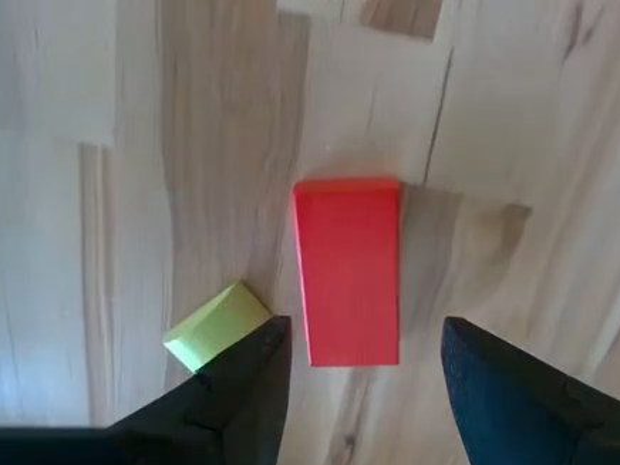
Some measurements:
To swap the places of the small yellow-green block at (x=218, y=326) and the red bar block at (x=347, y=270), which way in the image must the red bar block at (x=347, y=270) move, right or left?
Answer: left
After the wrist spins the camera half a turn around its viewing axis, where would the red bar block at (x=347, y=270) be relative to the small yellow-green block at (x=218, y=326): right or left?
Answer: left
